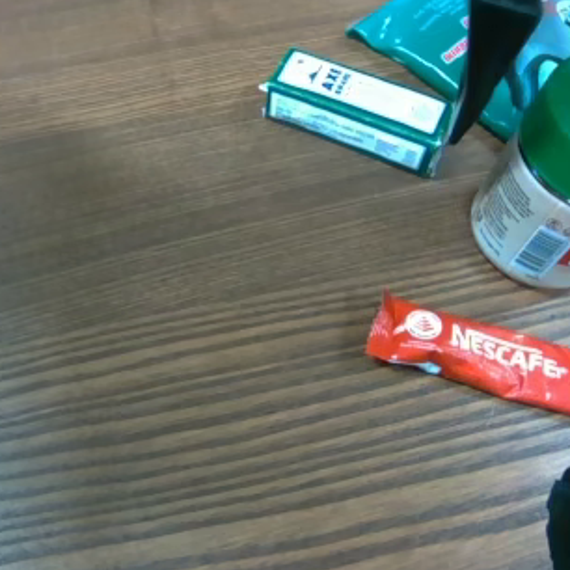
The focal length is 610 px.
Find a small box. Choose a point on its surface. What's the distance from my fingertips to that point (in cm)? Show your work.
Where the fingertips would meet: pixel (237, 504), depth ≈ 9.5 cm
Small box: pixel (328, 99), depth ≈ 30.1 cm
Forward = object depth − fingertip depth = 30.1 − 9.5 = 20.6 cm
Right of the fingertips ≈ 4.3 cm
Down from the fingertips ≈ -12.9 cm
Straight-line distance = √(forward² + right² + down²) = √(20.6² + 4.3² + (-12.9)²) = 24.7 cm
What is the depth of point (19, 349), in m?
0.258
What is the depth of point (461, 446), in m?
0.242
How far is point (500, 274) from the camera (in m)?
0.282
